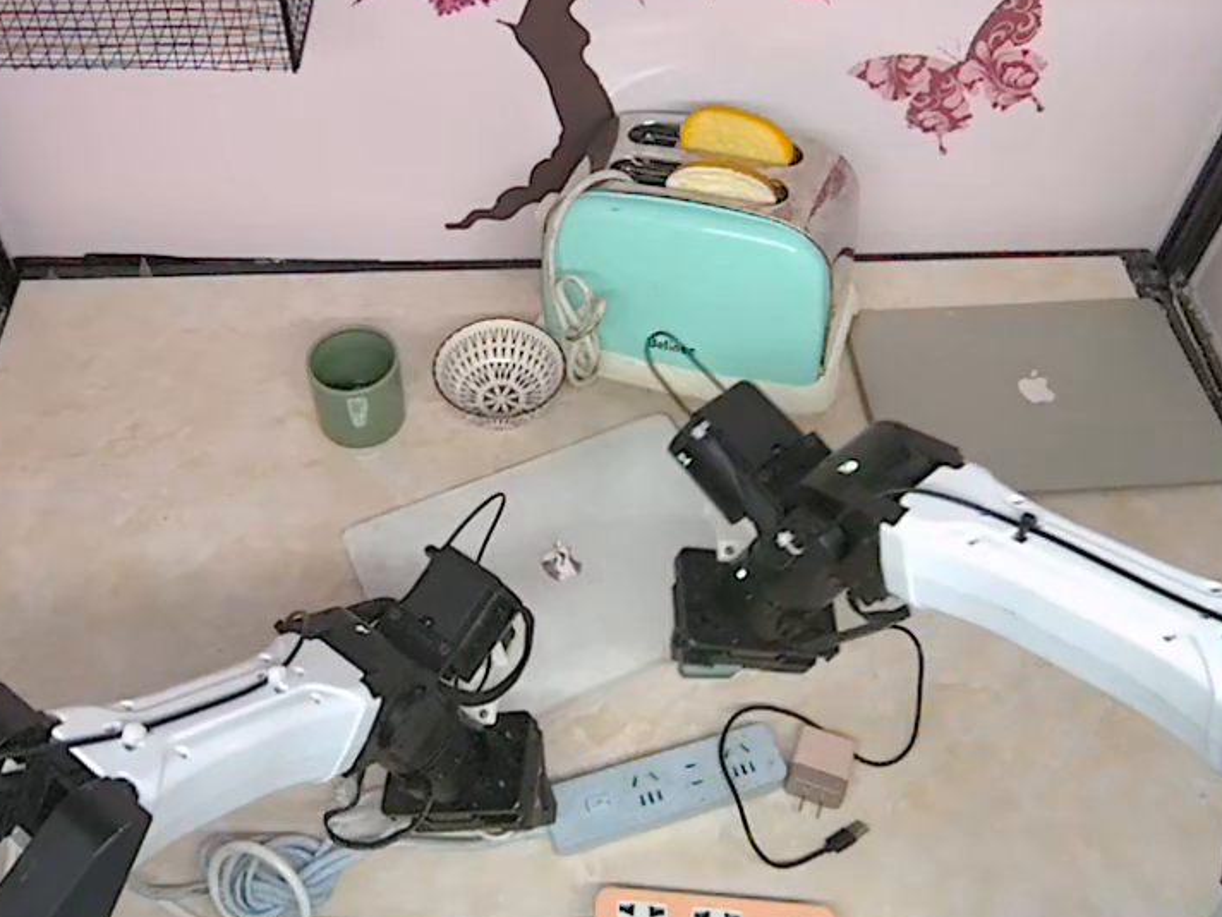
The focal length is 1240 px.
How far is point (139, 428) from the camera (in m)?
1.113
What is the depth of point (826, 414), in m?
1.108
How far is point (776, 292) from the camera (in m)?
1.015
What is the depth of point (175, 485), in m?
1.077
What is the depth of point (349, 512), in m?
1.056
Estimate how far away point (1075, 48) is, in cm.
110.8
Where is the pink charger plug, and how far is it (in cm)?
(817, 765), 88.9 cm
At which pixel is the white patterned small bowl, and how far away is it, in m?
(493, 368), 1.132 m
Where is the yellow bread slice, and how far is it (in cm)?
(721, 131), 106.5 cm
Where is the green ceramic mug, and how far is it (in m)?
(357, 371), 1.085 m
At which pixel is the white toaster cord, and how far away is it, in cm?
(575, 311), 104.3 cm
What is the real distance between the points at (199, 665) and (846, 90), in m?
0.746
